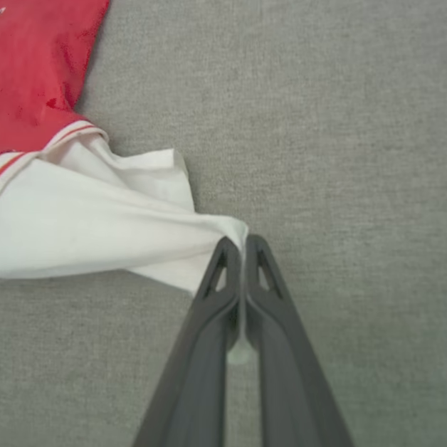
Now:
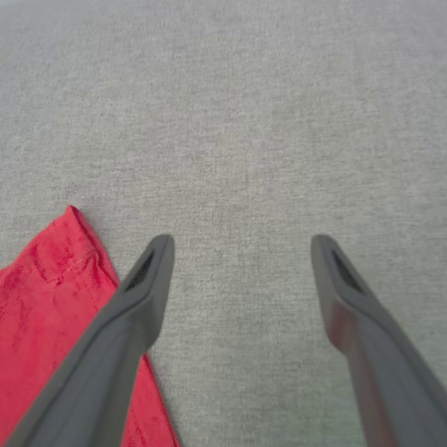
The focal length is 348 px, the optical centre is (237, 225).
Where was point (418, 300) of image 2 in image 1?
[417, 92]
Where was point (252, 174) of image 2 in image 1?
[266, 9]
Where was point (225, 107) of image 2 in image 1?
out of view
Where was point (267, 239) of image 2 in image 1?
[279, 56]
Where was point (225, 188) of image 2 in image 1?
[241, 22]
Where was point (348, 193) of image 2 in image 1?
[354, 17]
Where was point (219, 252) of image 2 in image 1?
[235, 69]
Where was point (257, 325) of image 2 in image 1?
[268, 122]
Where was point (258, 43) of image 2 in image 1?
out of view
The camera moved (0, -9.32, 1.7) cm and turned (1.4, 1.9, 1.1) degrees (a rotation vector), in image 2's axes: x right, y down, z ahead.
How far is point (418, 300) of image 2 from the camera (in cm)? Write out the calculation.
In image 1: (417, 92)
Lens distortion: small
With the camera's turn undone = (417, 92) rotated by (-1.4, -1.9, -1.1) degrees = (399, 100)
Shift in y = 100 − 300 = -200 px
Pixels from centre = 100 − 225 = -125 px
Depth = (focal length × move down − pixels from centre × move ahead) / shift = (348 × (-9.32) − (-125) × 1.7) / (-200) = (-3243.36 − (-212.5)) / (-200) = -3030.86 / (-200) = 15.2 cm
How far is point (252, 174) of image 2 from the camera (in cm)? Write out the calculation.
In image 1: (266, 9)
Lens distortion: small
With the camera's turn undone = (266, 9) rotated by (-1.4, -1.9, -1.1) degrees = (250, 21)
Shift in y = 21 − 174 = -153 px
Pixels from centre = 21 − 225 = -204 px
Depth = (focal length × move down − pixels from centre × move ahead) / shift = (348 × (-9.32) − (-204) × 1.7) / (-153) = (-3243.36 − (-346.8)) / (-153) = -2896.56 / (-153) = 18.9 cm
